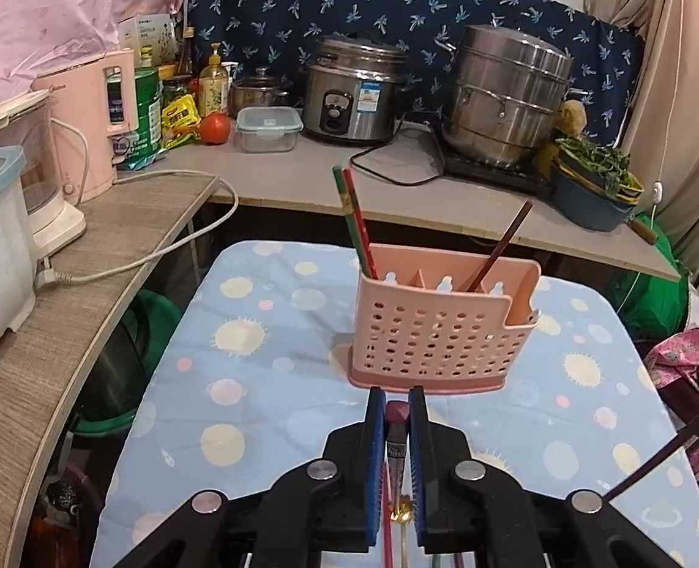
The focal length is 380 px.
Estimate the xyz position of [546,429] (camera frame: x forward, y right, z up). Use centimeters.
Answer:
(36.1, 22.0, -16.5)

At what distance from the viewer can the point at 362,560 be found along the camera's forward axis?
254 millimetres

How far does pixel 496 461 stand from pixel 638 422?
235 millimetres

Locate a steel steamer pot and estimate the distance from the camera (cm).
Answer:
(509, 98), 67.3 cm

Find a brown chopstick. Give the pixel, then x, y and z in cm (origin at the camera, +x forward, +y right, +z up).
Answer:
(503, 245), at (35.3, 15.3, 4.0)

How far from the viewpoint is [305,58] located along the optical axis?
3.313ft

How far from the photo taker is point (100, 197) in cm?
54.6

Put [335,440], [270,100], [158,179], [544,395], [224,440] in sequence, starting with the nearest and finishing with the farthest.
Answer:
[335,440]
[224,440]
[544,395]
[158,179]
[270,100]

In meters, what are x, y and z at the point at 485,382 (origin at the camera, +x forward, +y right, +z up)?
(0.399, 0.154, -0.113)

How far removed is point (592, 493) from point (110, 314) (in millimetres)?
432

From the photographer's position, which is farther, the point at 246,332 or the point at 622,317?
the point at 622,317

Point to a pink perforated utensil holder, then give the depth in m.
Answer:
[439,330], 0.342 m

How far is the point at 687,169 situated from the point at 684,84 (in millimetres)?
323

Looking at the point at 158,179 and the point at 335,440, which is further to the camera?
the point at 158,179

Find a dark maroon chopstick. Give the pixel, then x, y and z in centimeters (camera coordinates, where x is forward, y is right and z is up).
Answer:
(396, 440), at (11.1, 1.4, -5.0)

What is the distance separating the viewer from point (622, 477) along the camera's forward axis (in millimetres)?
304

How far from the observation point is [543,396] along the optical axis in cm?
39.8

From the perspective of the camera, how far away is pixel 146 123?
647 mm

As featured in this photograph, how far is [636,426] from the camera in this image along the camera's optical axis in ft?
1.18

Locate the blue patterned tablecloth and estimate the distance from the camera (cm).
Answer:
[273,343], 44.0 cm

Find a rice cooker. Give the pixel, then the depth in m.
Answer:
(356, 98), 0.790 m

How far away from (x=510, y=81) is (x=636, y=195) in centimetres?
39.0

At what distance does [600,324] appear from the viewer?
521 mm
